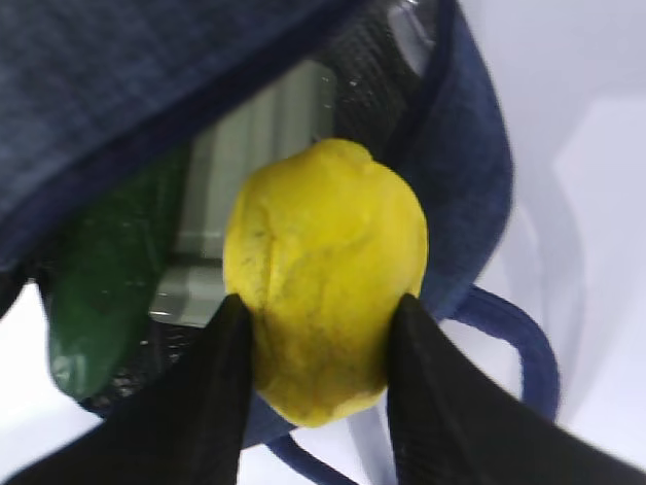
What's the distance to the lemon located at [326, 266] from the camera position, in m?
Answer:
It's 0.100 m away.
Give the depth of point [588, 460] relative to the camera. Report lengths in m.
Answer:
Roughly 0.061 m from the viewpoint.
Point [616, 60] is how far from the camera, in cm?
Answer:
Around 20.6 cm.
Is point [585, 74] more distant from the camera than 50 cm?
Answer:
no
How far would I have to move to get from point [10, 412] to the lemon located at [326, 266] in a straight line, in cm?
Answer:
39.7 cm or so.
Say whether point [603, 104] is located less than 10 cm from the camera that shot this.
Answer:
no
